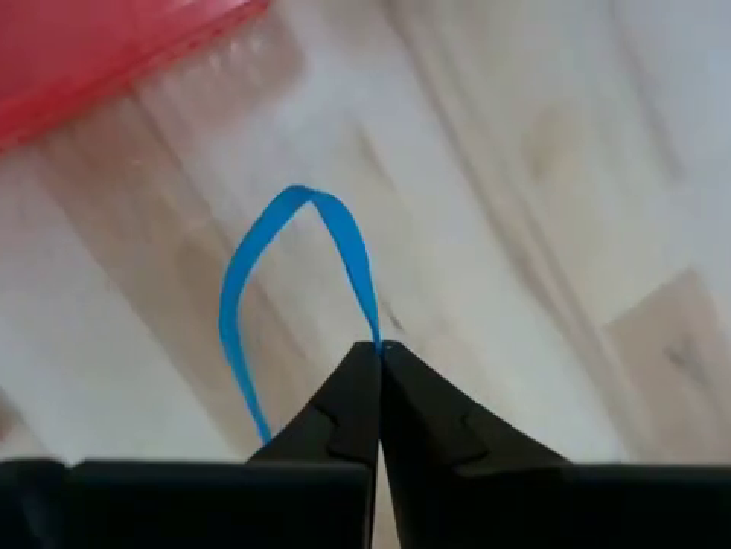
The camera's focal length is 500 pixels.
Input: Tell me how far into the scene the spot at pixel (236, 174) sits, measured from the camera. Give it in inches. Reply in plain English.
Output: In this image, the depth of the spot at pixel (236, 174) is roughly 5.8 inches.
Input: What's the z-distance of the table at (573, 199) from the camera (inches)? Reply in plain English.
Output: Looking through the camera, the table at (573, 199) is about 7.1 inches away.
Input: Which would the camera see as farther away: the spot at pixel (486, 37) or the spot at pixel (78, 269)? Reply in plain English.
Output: From the camera's viewpoint, the farther of the spot at pixel (486, 37) and the spot at pixel (78, 269) is the spot at pixel (486, 37).
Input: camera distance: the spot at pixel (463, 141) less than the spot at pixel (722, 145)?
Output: yes
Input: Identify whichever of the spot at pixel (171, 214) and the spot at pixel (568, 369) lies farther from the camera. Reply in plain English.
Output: Of the spot at pixel (171, 214) and the spot at pixel (568, 369), the more distant from the viewpoint is the spot at pixel (568, 369).
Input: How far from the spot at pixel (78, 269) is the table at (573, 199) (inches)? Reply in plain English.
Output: The estimated distance from the spot at pixel (78, 269) to the table at (573, 199) is 6.4 inches.
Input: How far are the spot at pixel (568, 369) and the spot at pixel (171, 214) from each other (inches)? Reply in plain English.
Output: Straight-line distance, the spot at pixel (568, 369) to the spot at pixel (171, 214): 5.9 inches.
